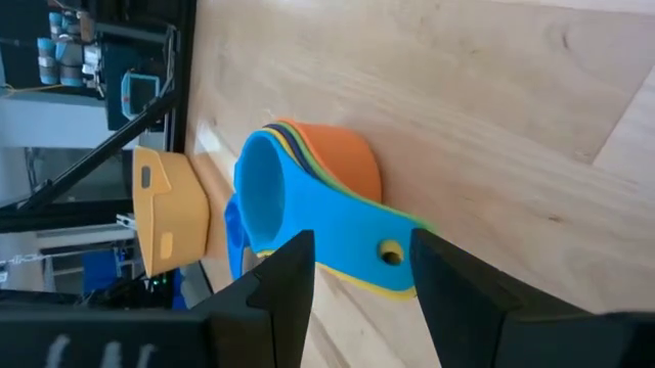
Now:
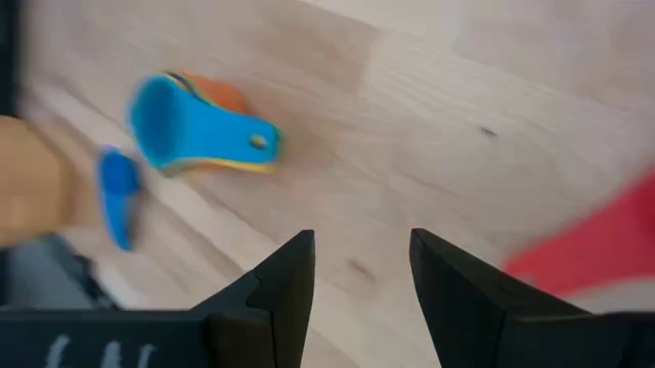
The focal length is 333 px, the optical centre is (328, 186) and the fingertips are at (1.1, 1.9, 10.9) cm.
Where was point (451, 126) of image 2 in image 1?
out of view
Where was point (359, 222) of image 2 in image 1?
out of view
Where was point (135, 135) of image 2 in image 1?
[239, 201]
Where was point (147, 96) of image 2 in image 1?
[251, 156]
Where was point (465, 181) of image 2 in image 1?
out of view
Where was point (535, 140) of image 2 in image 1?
out of view
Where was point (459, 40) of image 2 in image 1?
out of view
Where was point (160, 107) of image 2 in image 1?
[264, 171]
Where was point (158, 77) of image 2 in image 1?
[261, 133]
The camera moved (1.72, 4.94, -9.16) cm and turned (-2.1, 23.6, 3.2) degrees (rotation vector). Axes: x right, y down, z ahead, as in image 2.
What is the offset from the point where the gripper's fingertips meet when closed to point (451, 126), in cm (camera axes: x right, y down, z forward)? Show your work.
Match in image 1: out of view, so can't triangulate
Depth by eye: about 20.7 cm
Right of the camera = (x - centre x) * depth / focal length = (451 - 328) * 20.7 / 333 = 7.6 cm
Down from the camera = (y - centre y) * depth / focal length = (126 - 186) * 20.7 / 333 = -3.7 cm
Offset = (right, down, depth) - fingertips = (7.6, -3.7, 20.7) - (1.1, 1.9, 10.9) = (6.5, -5.6, 9.8) cm
Between the fingers? no
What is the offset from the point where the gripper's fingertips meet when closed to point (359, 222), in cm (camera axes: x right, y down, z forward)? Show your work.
Match in image 1: out of view, so can't triangulate
Depth by eye: about 24.6 cm
Right of the camera = (x - centre x) * depth / focal length = (359 - 328) * 24.6 / 333 = 2.3 cm
Down from the camera = (y - centre y) * depth / focal length = (222 - 186) * 24.6 / 333 = 2.7 cm
Offset = (right, down, depth) - fingertips = (2.3, 2.7, 24.6) - (1.1, 1.9, 10.9) = (1.2, 0.8, 13.7) cm
Between the fingers? no
